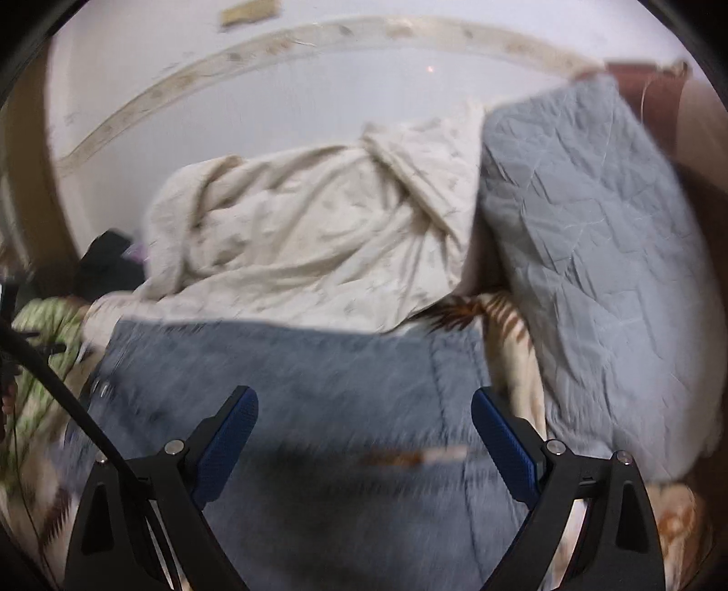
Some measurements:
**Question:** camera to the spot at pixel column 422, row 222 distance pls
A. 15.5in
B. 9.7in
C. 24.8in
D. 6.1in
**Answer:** A

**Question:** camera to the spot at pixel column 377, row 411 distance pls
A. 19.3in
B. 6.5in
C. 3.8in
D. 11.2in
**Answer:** D

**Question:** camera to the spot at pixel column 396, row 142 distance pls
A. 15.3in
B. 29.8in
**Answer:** A

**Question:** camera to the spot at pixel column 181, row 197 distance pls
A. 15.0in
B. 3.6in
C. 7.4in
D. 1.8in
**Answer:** A

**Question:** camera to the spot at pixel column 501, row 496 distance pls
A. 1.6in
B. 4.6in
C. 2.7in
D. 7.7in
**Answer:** D

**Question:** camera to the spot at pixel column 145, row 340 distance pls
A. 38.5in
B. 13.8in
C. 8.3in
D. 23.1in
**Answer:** B

